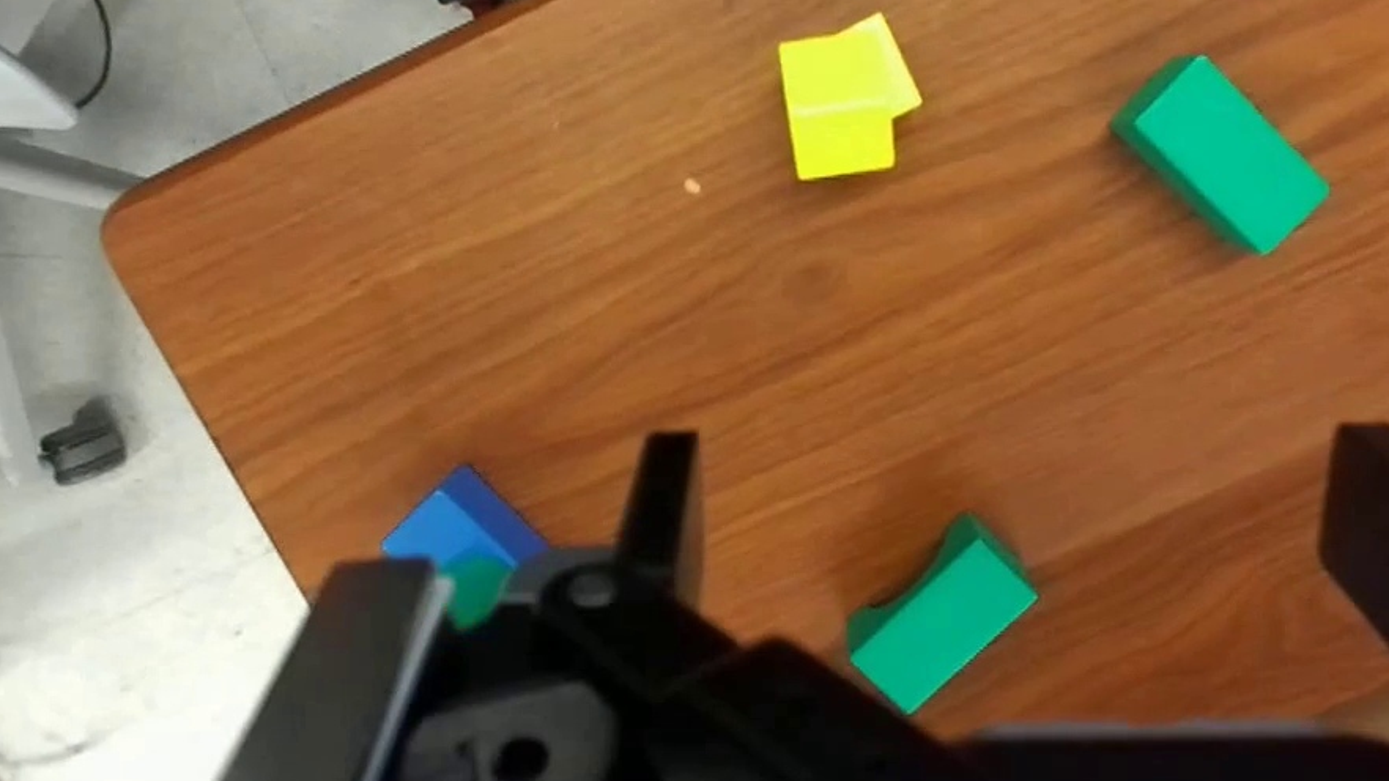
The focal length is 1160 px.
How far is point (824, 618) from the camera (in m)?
0.40
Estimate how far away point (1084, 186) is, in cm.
38.6
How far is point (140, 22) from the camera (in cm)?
108.7
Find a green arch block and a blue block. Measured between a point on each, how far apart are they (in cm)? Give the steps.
Green arch block: at (944, 622), depth ~ 37.6 cm
Blue block: at (457, 521), depth ~ 36.7 cm
Gap in the image plane ~ 15.9 cm
Depth gap = 37.6 - 36.7 = 0.9 cm
Distance = sqrt(gap in the image plane**2 + depth gap**2) = sqrt(15.9**2 + 0.9**2) = 15.9 cm
